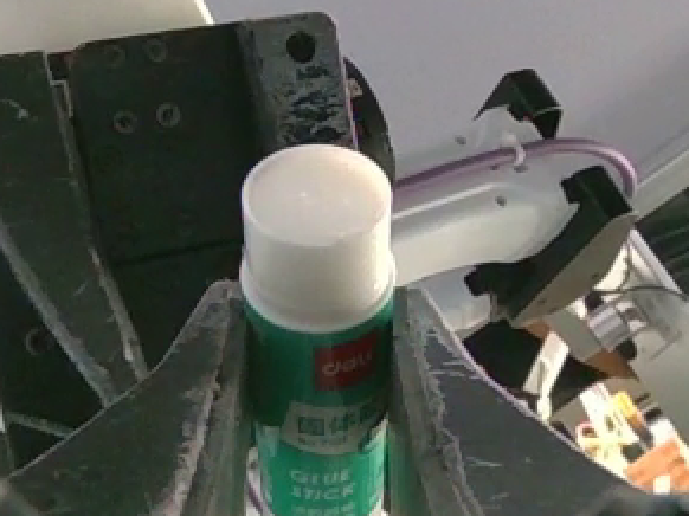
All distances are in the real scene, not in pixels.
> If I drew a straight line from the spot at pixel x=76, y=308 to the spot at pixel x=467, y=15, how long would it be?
63.2cm.
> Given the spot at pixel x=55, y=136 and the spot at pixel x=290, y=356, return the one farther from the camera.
The spot at pixel x=55, y=136.
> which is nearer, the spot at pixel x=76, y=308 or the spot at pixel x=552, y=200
The spot at pixel x=76, y=308.
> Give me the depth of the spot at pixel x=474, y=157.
44.8cm.
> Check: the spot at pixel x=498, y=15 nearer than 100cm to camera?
Yes.
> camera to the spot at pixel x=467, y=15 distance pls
78.2cm.
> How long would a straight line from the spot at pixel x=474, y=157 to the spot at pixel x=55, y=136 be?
26.0cm.
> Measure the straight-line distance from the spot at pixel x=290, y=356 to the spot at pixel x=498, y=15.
69.5cm.
